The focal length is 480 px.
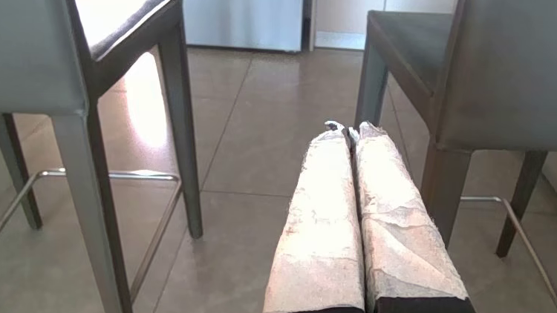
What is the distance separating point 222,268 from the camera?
106.8 cm

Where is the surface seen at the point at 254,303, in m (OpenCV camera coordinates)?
(-0.048, 0.304, 0.984)

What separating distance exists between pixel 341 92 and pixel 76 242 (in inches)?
46.02

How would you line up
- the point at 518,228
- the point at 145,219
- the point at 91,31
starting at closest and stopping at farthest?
the point at 91,31, the point at 518,228, the point at 145,219

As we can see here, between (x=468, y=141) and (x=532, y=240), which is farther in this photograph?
(x=532, y=240)

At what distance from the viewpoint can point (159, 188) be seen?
1324 millimetres

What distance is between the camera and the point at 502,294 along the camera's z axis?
1.00 m

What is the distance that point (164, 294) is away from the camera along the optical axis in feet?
3.27

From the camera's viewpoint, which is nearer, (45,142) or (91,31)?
(91,31)

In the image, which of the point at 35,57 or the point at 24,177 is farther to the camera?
the point at 24,177

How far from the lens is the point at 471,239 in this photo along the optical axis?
1156 millimetres

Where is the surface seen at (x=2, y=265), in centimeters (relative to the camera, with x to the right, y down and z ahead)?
(-59.2, 23.5, 105.7)

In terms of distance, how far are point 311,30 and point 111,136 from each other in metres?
1.14

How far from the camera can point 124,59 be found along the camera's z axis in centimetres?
63.7

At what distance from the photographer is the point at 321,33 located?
2.31 meters

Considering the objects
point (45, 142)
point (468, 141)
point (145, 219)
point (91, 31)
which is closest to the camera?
point (468, 141)

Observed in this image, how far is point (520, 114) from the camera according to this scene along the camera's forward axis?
478mm

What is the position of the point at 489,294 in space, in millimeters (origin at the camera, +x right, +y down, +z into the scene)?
(457, 300, 1003)

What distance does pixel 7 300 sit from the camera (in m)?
0.97

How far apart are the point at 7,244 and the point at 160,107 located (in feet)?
2.53

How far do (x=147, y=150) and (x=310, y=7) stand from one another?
1.14 metres

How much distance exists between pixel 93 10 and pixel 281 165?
80.7cm

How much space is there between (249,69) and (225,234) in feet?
3.58
